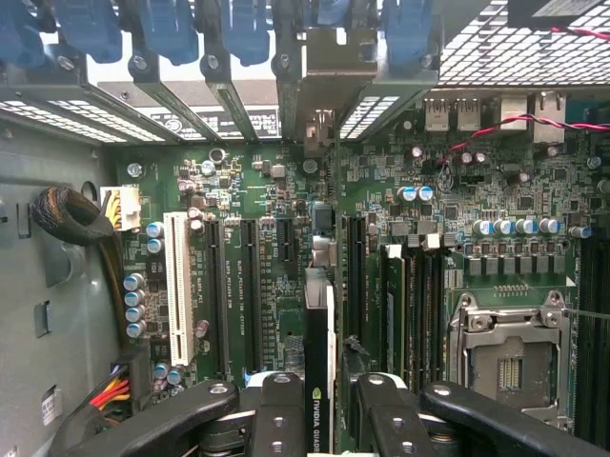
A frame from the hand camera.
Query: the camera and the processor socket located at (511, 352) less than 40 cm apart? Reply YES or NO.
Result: YES.
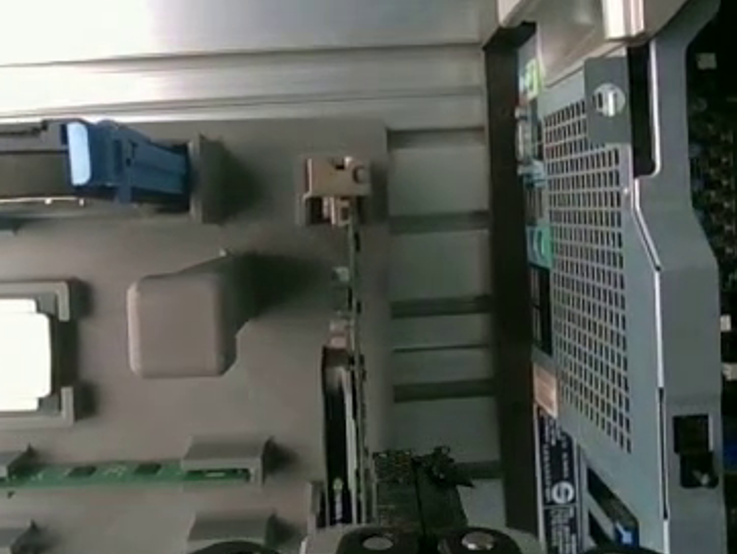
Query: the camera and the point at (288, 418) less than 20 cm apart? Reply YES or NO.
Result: NO.
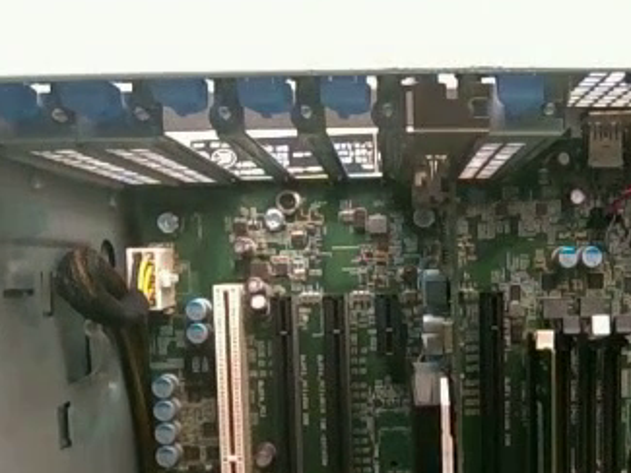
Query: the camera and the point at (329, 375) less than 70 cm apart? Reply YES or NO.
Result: YES.
